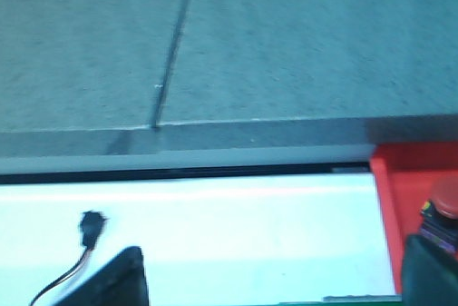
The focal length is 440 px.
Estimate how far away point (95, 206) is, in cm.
48.8
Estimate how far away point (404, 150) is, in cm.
45.4
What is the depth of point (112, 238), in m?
0.460
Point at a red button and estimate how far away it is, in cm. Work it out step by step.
Position in the image: (454, 195)
Edges: (454, 176), (454, 218)
Size in the image = 218 − 176 = 42 px
Actual size ≈ 3.7 cm
Distance from the camera = focal length × actual size ÷ size in the image = 440 × 3.7 ÷ 42 = 38.8 cm
